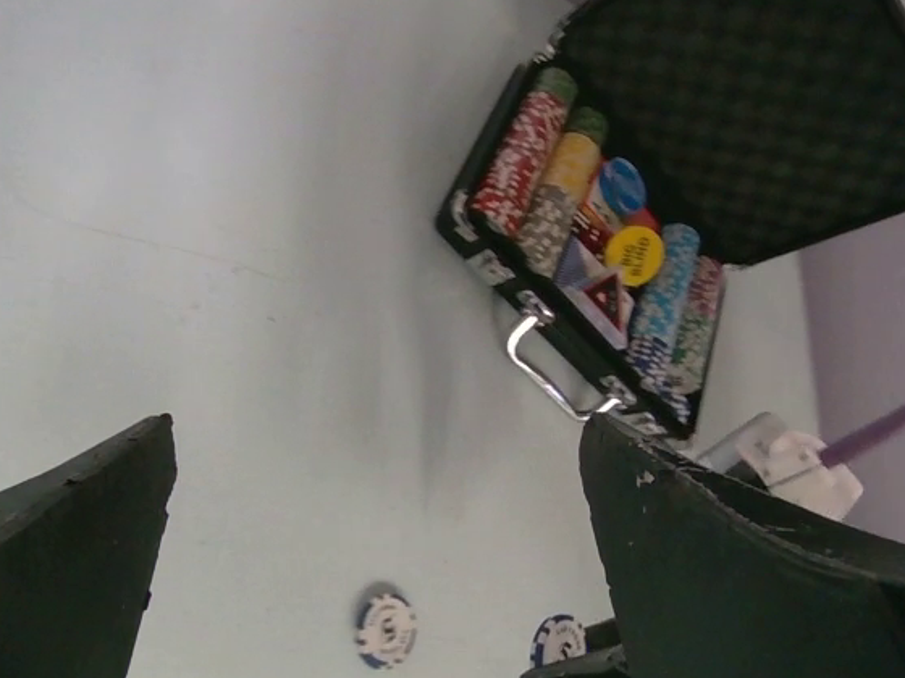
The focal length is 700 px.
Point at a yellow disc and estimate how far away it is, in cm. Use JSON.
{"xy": [635, 251], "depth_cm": 57.5}
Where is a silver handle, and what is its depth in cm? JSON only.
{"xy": [540, 315], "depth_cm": 50.5}
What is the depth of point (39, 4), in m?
0.364
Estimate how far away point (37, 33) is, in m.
0.361
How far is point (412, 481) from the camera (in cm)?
44.5
